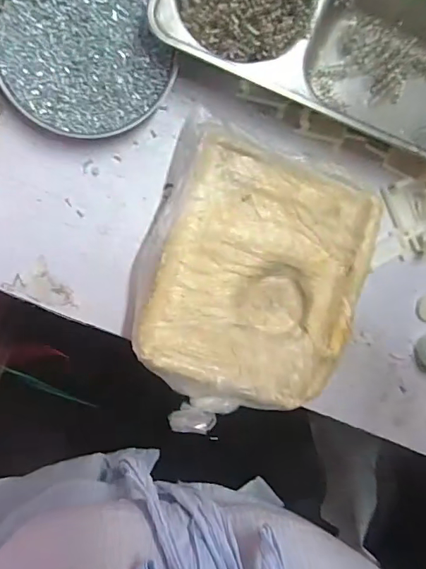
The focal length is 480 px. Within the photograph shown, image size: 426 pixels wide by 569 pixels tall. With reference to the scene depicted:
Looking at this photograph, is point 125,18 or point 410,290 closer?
point 125,18

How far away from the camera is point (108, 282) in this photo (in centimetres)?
37.7

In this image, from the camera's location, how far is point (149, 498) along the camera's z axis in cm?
29.1

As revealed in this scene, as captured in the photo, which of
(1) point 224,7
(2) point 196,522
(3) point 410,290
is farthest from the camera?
(3) point 410,290

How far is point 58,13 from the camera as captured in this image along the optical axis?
1.169 ft

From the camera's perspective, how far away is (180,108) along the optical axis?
0.385 m

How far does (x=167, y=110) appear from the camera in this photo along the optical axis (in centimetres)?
38.4

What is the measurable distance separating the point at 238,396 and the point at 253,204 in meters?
0.146

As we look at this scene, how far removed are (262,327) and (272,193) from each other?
0.336ft

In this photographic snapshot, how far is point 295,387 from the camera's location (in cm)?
37.5

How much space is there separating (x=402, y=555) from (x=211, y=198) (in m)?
0.681

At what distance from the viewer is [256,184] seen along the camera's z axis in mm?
369

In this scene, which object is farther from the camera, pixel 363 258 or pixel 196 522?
pixel 363 258

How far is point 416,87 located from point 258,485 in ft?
1.199

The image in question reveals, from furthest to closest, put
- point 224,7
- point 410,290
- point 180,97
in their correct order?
1. point 410,290
2. point 180,97
3. point 224,7

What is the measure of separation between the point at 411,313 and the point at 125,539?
0.297 metres

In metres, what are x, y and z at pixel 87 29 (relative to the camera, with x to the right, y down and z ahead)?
(-0.097, -0.189, 0.362)

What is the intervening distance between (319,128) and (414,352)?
0.663ft

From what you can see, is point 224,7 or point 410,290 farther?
point 410,290

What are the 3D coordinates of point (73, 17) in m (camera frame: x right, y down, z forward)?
(-0.106, -0.196, 0.359)

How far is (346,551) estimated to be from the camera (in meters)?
0.311

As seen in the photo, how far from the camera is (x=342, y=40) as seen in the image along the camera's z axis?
1.331 feet

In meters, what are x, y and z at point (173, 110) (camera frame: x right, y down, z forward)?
(-0.034, -0.134, 0.385)
